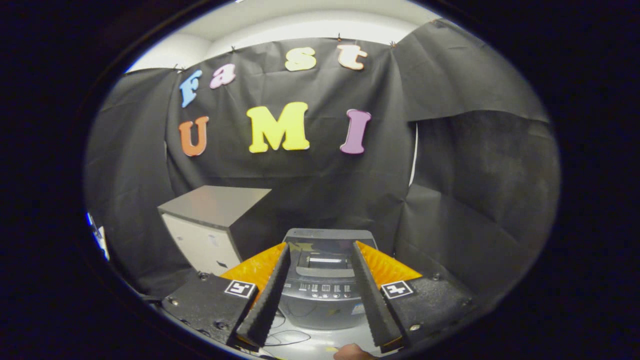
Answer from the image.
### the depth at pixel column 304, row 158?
912 millimetres

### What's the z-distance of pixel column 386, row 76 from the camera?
713 millimetres

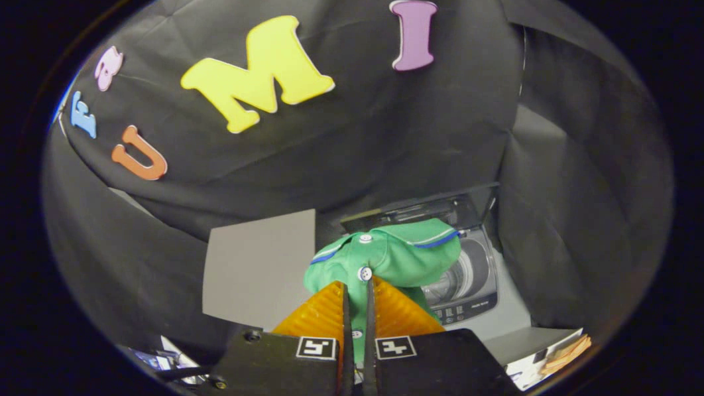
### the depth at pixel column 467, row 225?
533 millimetres

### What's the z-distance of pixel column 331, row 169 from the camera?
927 millimetres

